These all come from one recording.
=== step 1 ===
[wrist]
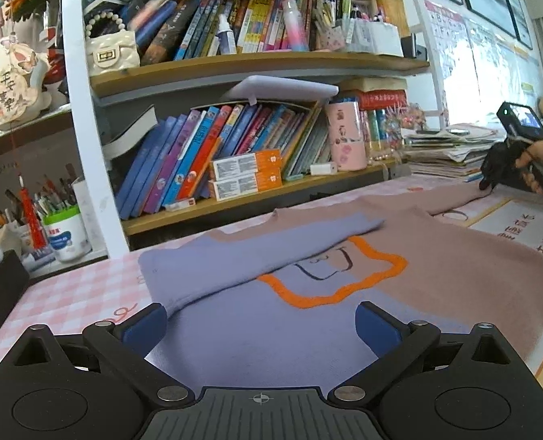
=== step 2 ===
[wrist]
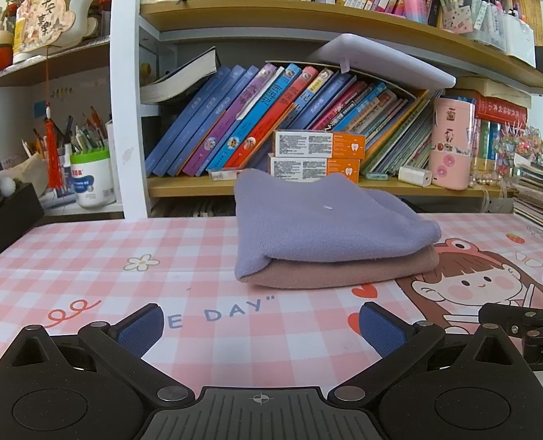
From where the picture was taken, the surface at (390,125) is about 49.6 centimeters away.
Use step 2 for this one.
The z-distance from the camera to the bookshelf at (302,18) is 41.4 centimeters.
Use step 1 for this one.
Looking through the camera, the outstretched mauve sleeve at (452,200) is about 48.0 centimeters away.
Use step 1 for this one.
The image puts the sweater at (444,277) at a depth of 24.4 centimeters.
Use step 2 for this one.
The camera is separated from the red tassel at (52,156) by 40.0 centimeters.
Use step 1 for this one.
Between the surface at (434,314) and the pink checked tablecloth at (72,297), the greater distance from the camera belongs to the pink checked tablecloth at (72,297).
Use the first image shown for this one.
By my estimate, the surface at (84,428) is 3.9 centimeters from the camera.
